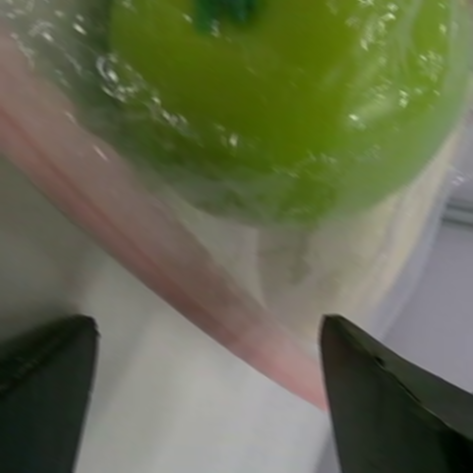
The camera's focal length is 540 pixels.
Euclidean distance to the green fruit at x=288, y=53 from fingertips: 7.8 centimetres.
